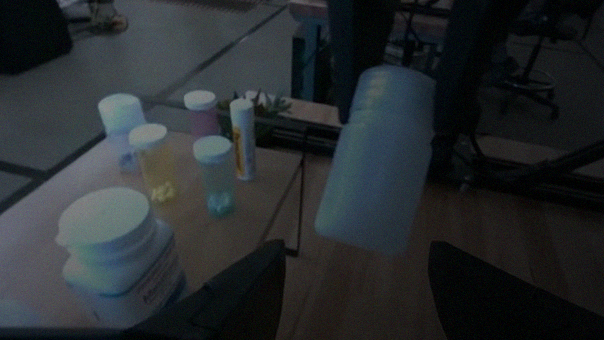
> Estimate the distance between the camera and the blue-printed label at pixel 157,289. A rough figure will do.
~0.19 metres
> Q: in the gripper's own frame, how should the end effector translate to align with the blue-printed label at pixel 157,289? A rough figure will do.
left 0.10 metres; down 0.06 metres
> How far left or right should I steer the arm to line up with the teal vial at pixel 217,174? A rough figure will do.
left 0.09 metres
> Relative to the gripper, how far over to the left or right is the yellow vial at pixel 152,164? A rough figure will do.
left 0.15 metres
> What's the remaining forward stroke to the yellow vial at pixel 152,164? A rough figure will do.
~0.18 metres
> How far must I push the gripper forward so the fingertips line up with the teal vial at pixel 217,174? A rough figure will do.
~0.16 metres
